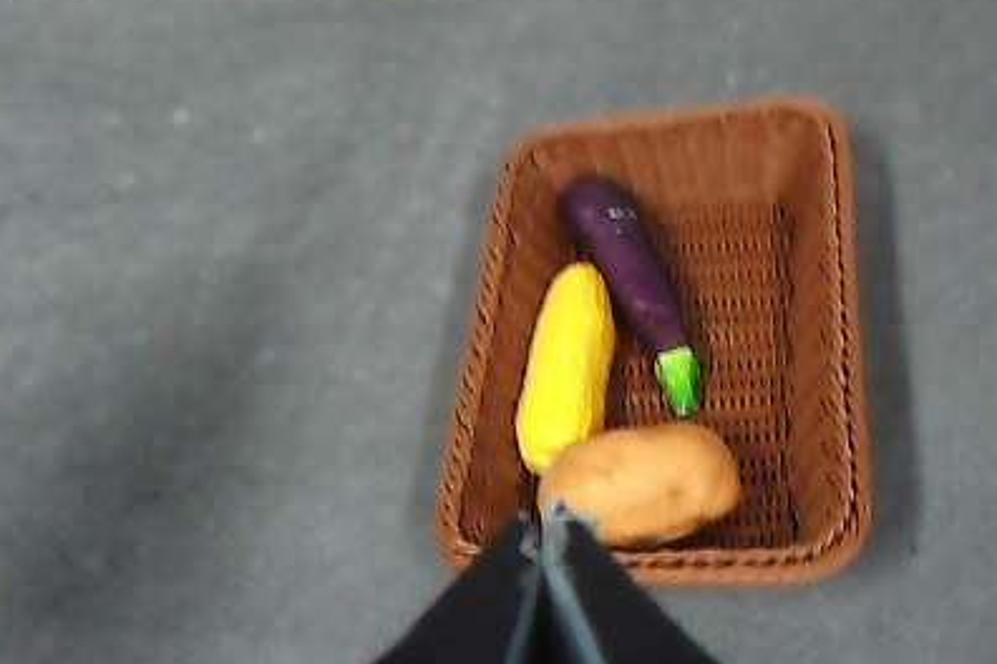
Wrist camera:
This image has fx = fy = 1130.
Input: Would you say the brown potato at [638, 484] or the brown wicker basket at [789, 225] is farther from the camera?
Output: the brown wicker basket
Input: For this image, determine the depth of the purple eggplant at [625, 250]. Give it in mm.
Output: approximately 602 mm
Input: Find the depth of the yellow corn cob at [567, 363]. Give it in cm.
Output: approximately 56.3 cm
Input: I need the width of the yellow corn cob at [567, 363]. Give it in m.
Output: approximately 0.040 m
